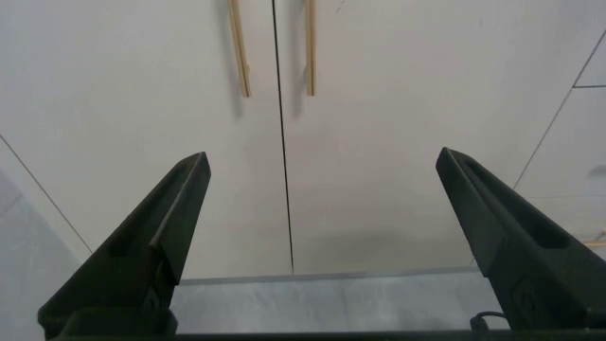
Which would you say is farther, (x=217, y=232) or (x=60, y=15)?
(x=217, y=232)

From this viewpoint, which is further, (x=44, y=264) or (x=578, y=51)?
(x=44, y=264)

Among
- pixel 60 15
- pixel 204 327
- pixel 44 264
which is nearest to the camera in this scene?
pixel 60 15

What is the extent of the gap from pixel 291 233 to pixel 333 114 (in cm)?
27.9

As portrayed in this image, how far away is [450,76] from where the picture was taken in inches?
15.60

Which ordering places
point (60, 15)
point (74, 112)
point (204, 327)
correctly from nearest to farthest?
point (60, 15), point (74, 112), point (204, 327)

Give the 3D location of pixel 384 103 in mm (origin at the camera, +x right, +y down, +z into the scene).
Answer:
(118, -98, 422)

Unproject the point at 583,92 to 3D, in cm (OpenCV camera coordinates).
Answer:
(40.0, -11.6, 42.1)

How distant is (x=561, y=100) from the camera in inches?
16.87

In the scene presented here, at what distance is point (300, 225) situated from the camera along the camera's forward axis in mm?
597

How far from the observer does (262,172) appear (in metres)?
0.501

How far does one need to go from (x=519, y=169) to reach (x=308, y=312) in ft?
1.841

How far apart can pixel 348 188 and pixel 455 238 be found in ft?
0.945

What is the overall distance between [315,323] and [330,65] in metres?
0.617

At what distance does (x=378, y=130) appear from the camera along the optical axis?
451mm

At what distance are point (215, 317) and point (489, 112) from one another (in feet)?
2.417

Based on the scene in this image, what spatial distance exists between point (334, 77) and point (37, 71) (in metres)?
0.366

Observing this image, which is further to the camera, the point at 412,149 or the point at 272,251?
the point at 272,251

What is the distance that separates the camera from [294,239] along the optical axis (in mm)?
628

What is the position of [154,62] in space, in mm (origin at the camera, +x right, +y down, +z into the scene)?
(-176, -136, 371)

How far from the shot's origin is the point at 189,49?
362 mm

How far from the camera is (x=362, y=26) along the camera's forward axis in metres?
0.352

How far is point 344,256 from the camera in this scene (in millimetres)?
674
